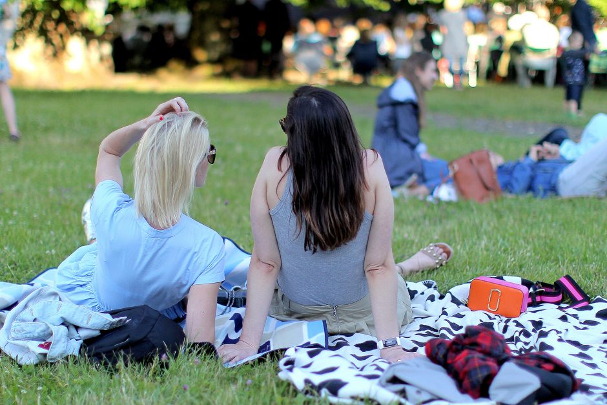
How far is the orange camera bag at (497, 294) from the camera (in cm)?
355.3
